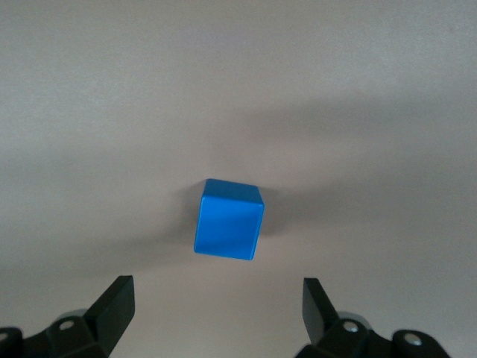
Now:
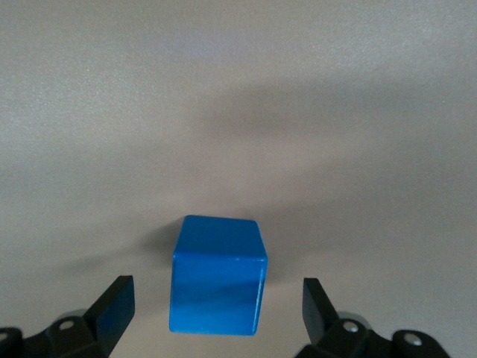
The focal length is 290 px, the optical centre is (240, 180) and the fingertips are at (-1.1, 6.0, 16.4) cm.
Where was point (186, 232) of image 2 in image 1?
[208, 186]
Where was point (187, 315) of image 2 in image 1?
[207, 240]
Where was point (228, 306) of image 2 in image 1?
[235, 236]
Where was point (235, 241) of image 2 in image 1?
[243, 194]
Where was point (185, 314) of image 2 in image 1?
[206, 239]
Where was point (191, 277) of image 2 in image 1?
[212, 213]
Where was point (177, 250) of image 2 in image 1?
[203, 195]
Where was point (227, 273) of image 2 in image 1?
[236, 211]
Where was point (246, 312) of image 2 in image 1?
[247, 242]
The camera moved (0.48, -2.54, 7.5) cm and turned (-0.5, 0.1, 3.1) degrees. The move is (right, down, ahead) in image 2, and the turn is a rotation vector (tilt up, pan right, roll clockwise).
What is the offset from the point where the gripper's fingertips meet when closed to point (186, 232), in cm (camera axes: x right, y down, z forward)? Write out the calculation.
Match in image 1: (208, 186)
Lens distortion: small
Without the rotation = (208, 186) rotated by (0.5, -0.1, -3.1) degrees = (208, 185)
Disparity in y = 185 - 232 = -47 px
Pixels from centre = 185 - 180 = 5 px
Depth = (focal length · move down - pixels from centre · move ahead) / disparity = (290 · (-2.54) - 5 · 7.5) / (-47) = (-736.6 - 37.5) / (-47) = -774.1 / (-47) = 16.5 cm
Right of the camera = (x - centre x) · depth / focal length = (186 - 240) · 16.5 / 290 = -3.1 cm
Down from the camera = (y - centre y) · depth / focal length = (232 - 180) · 16.5 / 290 = 3.0 cm
Offset = (right, down, depth) - fingertips = (-3.1, 3.0, 16.5) - (-1.1, 6.0, 16.4) = (-2.0, -3.0, 0.1) cm
Is that point where the fingertips would close? no
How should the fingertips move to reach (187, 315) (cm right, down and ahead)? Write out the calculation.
Match in image 1: (207, 240)
Lens distortion: small
Without the rotation = (207, 240) rotated by (0.5, -0.1, -3.1) degrees = (210, 239)
Disparity in y = 239 - 315 = -76 px
Pixels from centre = 239 - 180 = 59 px
Depth = (focal length · move down - pixels from centre · move ahead) / disparity = (290 · (-2.54) - 59 · 7.5) / (-76) = (-736.6 - 442.5) / (-76) = -1179.1 / (-76) = 15.5 cm
Right of the camera = (x - centre x) · depth / focal length = (187 - 240) · 15.5 / 290 = -2.8 cm
Down from the camera = (y - centre y) · depth / focal length = (315 - 180) · 15.5 / 290 = 7.2 cm
Offset = (right, down, depth) - fingertips = (-2.8, 7.2, 15.5) - (-1.1, 6.0, 16.4) = (-1.7, 1.2, -0.9) cm
Is that point where the fingertips would close? maybe
